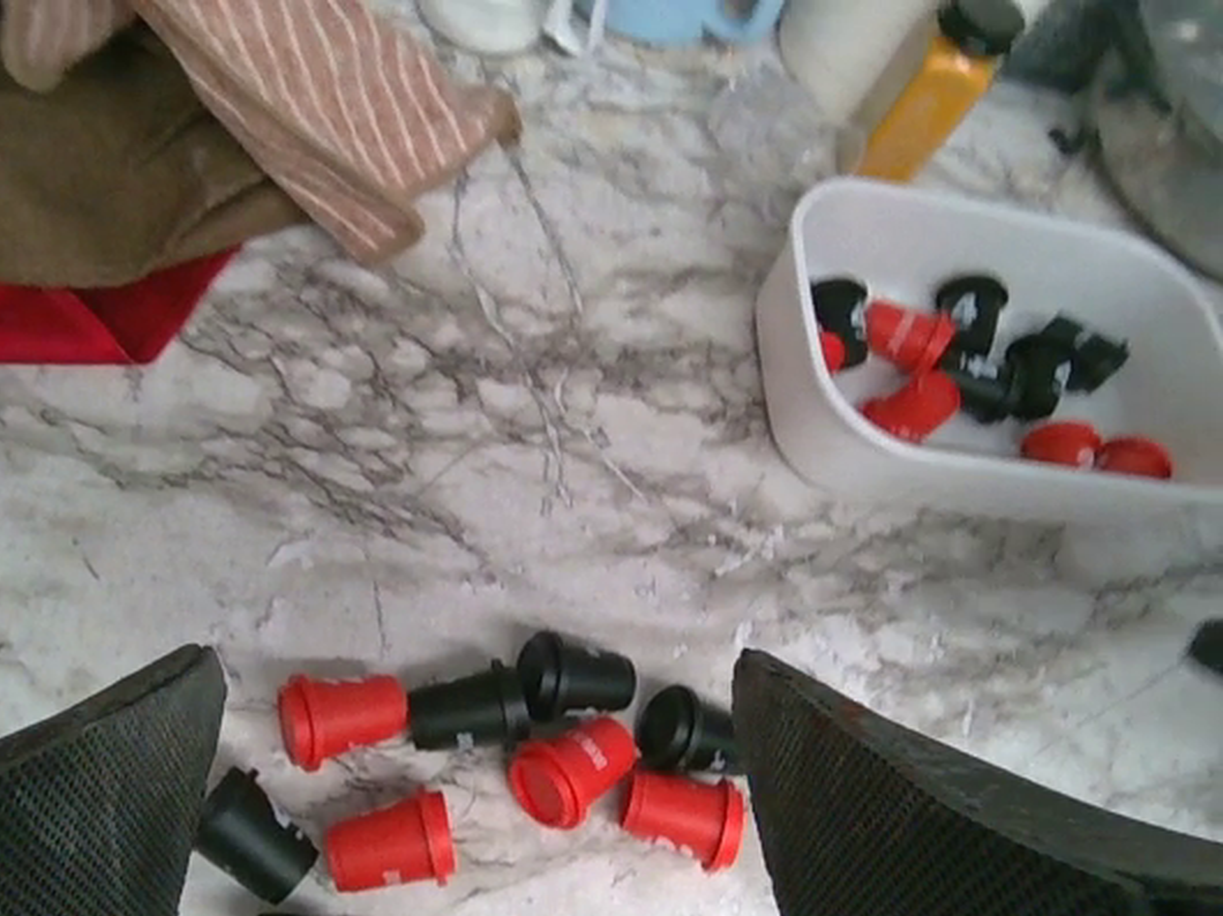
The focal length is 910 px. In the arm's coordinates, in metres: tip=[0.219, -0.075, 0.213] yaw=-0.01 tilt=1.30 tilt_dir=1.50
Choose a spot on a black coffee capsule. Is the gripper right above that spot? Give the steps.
Black coffee capsule: at (568, 679)
Going straight down, the gripper lands at: (352, 817)
Offset right in the picture ≈ 0.078 m
Offset up in the picture ≈ 0.052 m
Picture right, in the arm's axes = (cos(yaw), sin(yaw)) = (cos(-0.01), sin(-0.01)) = (1.000, -0.010)
Picture up, in the arm's axes = (-sin(yaw), cos(yaw)) = (0.010, 1.000)
Move = offset right * picture right + offset up * picture up = 0.078 * (1.000, -0.010) + 0.052 * (0.010, 1.000) = (0.079, 0.051) m
Goal = tip + move = (0.219, -0.075) + (0.079, 0.051) = (0.298, -0.024) m
Distance to move = sqrt(0.079^2 + 0.051^2) = 0.094 m
Lined up (within 0.02 m)? 0.094 >= 0.02, so no
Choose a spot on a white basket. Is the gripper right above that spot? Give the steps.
White basket: at (903, 241)
Going straight down, the gripper lands at: (352, 817)
Offset right in the picture ≈ 0.275 m
Offset up in the picture ≈ 0.305 m
Picture right, in the arm's axes = (cos(yaw), sin(yaw)) = (cos(-0.01), sin(-0.01)) = (1.000, -0.010)
Picture up, in the arm's axes = (-sin(yaw), cos(yaw)) = (0.010, 1.000)
Move = offset right * picture right + offset up * picture up = 0.275 * (1.000, -0.010) + 0.305 * (0.010, 1.000) = (0.278, 0.302) m
Goal = tip + move = (0.219, -0.075) + (0.278, 0.302) = (0.497, 0.227) m
Distance to move = sqrt(0.278^2 + 0.302^2) = 0.410 m
Lined up (within 0.02 m)? 0.410 >= 0.02, so no
